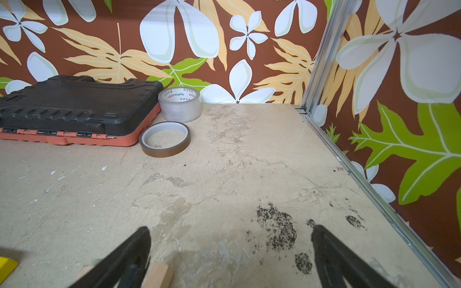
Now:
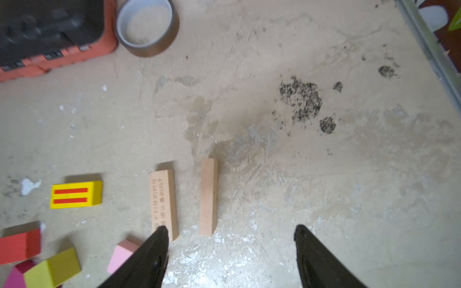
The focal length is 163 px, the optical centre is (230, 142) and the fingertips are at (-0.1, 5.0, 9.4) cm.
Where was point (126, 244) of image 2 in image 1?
out of view
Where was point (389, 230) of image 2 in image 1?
out of view
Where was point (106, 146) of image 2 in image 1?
[61, 221]
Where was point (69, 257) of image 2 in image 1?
out of view
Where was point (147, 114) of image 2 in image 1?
[125, 200]
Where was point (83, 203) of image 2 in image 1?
out of view
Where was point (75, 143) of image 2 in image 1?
[32, 208]
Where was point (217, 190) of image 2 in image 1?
out of view
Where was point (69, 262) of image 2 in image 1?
out of view
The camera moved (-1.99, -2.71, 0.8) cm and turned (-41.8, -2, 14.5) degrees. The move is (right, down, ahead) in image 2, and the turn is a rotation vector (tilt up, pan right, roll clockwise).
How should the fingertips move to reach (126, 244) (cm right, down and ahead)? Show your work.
In image 1: out of view, so can't triangulate
Depth ~ 19.0 cm
Right of the camera ~ -12.1 cm
Down from the camera ~ 11.1 cm
Offset = (right, down, depth) - fingertips = (-12.1, 11.1, 19.0) - (-0.1, 5.0, 9.4) = (-12.0, 6.1, 9.6) cm
If I closed now, would that point be between the fingertips? no
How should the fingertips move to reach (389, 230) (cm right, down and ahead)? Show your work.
In image 1: out of view, so can't triangulate
Depth ~ 17.2 cm
Right of the camera ~ 16.9 cm
Down from the camera ~ 8.7 cm
Offset = (right, down, depth) - fingertips = (16.9, 8.7, 17.2) - (-0.1, 5.0, 9.4) = (17.0, 3.7, 7.8) cm
If I closed now, would that point be between the fingertips? no
